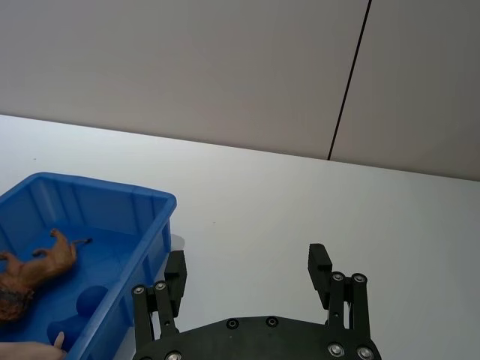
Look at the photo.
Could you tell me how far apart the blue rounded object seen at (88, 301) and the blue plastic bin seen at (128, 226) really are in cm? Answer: 10.3 cm
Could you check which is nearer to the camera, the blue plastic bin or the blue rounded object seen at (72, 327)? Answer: the blue rounded object
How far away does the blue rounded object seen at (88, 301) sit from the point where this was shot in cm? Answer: 27.3 cm
